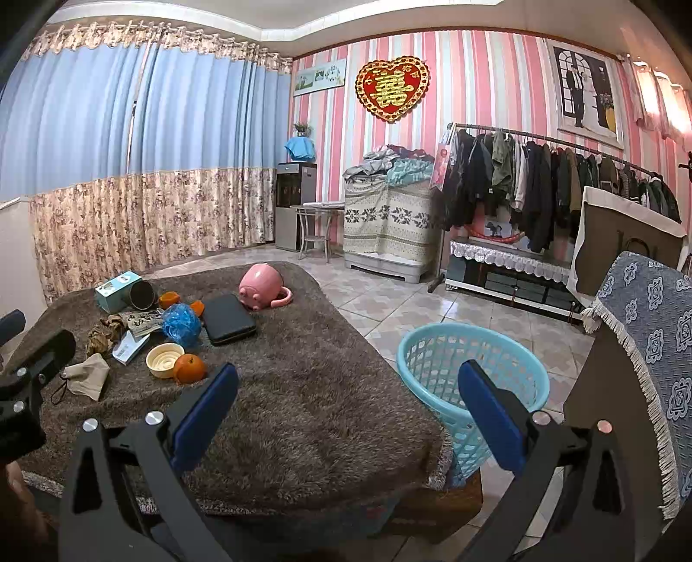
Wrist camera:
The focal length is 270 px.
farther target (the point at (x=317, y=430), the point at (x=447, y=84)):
point at (x=447, y=84)
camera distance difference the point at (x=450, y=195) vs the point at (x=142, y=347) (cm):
139
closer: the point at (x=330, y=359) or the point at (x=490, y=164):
point at (x=330, y=359)
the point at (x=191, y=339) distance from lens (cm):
34
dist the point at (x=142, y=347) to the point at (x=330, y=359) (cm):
30
